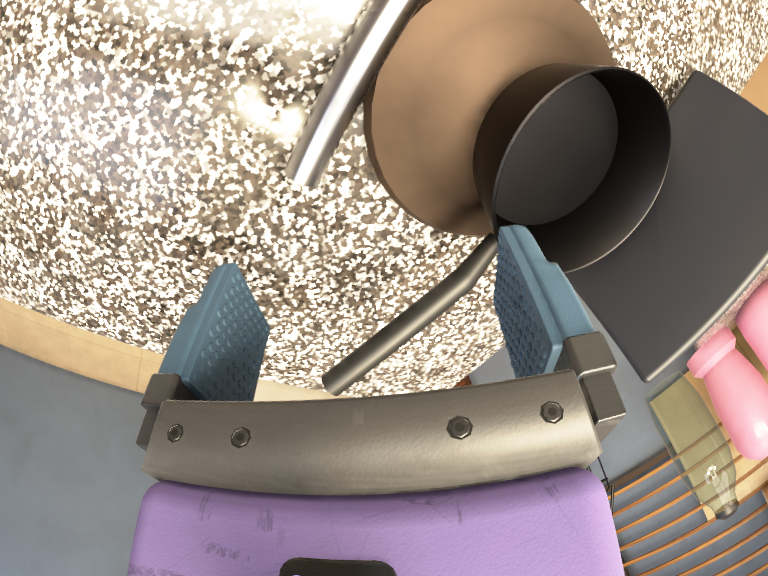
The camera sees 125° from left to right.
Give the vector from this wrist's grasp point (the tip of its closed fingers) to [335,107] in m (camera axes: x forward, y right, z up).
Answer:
(0.066, -0.025, 0.110)

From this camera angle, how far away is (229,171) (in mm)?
235

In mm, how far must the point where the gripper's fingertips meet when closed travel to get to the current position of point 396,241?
192

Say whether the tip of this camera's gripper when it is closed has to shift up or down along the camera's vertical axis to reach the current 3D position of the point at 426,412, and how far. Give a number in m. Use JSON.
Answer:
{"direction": "down", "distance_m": 0.025}

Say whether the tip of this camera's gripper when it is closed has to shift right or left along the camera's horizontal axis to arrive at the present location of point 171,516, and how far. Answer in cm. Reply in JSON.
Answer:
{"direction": "left", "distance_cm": 3.6}

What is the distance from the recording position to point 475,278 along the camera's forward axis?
9.70 inches

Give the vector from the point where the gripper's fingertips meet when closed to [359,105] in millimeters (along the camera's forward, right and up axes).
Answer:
(77, -11, 117)

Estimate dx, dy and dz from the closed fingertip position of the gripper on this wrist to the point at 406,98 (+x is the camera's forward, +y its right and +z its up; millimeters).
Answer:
(85, 20, 127)

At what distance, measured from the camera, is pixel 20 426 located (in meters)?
1.17

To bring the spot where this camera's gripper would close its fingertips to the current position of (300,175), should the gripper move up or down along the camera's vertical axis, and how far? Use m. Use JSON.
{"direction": "up", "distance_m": 0.074}

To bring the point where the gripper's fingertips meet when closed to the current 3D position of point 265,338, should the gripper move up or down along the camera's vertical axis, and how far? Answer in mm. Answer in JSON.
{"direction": "down", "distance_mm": 23}

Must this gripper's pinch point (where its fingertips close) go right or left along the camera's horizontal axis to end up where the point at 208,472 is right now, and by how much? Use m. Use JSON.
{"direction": "left", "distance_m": 0.030}

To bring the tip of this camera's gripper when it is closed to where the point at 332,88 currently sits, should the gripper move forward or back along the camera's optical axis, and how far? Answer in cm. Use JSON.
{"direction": "forward", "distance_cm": 6.0}

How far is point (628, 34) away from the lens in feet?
0.66

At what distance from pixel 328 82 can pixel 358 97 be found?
21 mm

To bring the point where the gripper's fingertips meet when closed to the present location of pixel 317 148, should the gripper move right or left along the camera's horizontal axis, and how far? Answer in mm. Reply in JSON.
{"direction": "left", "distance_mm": 38}

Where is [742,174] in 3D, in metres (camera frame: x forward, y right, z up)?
(0.181, 0.313, 0.099)

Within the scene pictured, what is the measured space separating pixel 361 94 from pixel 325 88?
0.075ft

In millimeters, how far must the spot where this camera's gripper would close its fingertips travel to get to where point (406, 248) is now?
200

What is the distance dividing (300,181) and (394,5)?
0.13 meters
